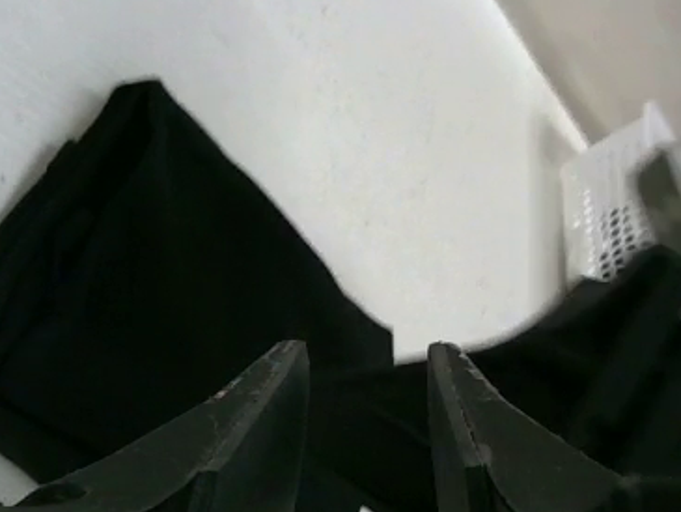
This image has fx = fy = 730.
Tell me the distance from the viewpoint to the point at (189, 387). Answer: From where the picture was taken, the point at (189, 387) is about 301 millimetres away.
Tell me the distance from the viewpoint to the point at (133, 88). Answer: From where the picture was taken, the point at (133, 88) is about 297 millimetres away.
Tell me the distance from the viewpoint to the point at (79, 90). Answer: From where the picture was taken, the point at (79, 90) is about 292 millimetres away.
Tell me the distance from the viewpoint to the point at (670, 314). Answer: From where the picture was taken, the point at (670, 314) is about 182 millimetres away.
Tell me the distance from the viewpoint to the point at (452, 137). Answer: From where the picture was taken, the point at (452, 137) is about 557 millimetres away.
Tell me the distance from the viewpoint to the point at (644, 150). Answer: From where the picture was taken, the point at (644, 150) is about 676 millimetres away.
